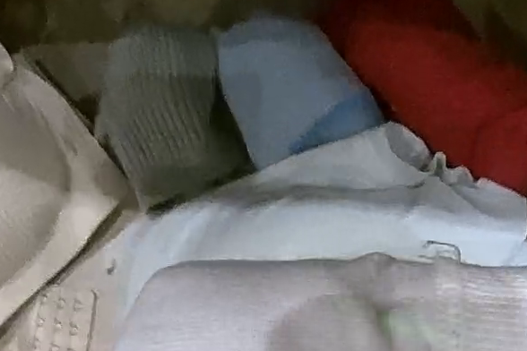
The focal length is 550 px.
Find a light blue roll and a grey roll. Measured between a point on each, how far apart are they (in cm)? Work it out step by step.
Light blue roll: pixel (285, 91), depth ≈ 23.3 cm
Grey roll: pixel (159, 118), depth ≈ 24.0 cm
Gap across the image ≈ 6.0 cm
Depth gap = 24.0 - 23.3 = 0.7 cm
Straight-line distance = sqrt(gap across the image^2 + depth gap^2) = sqrt(6.0^2 + 0.7^2) = 6.0 cm
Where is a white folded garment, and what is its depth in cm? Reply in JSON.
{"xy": [348, 208], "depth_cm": 20.1}
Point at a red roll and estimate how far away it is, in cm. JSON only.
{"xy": [455, 73], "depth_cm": 20.8}
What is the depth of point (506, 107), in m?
0.19
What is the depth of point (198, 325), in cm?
8.8
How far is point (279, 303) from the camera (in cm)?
8.9
